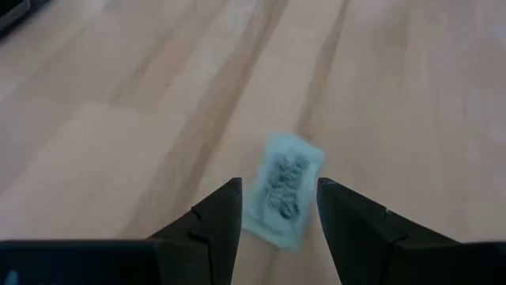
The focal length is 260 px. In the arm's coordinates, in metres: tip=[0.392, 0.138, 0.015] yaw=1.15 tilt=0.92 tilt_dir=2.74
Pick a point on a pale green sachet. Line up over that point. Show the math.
Pale green sachet: pixel (282, 190)
Spot straight below the gripper: (277, 199)
Offset right in the picture ~ 0.002 m
Offset up in the picture ~ 0.004 m
Picture right, in the arm's axes = (cos(yaw), sin(yaw)) = (cos(1.15), sin(1.15)) = (0.408, 0.913)
Picture up, in the arm's axes = (-sin(yaw), cos(yaw)) = (-0.913, 0.408)
Move = offset right * picture right + offset up * picture up = 0.002 * (0.408, 0.913) + 0.004 * (-0.913, 0.408) = (-0.003, 0.003) m
Goal = tip + move = (0.392, 0.138) + (-0.003, 0.003) = (0.389, 0.141) m
Distance to move = sqrt((-0.003)**2 + 0.003**2) = 0.004 m
Lined up before moving (within 0.02 m)? 0.004 < 0.02, so yes
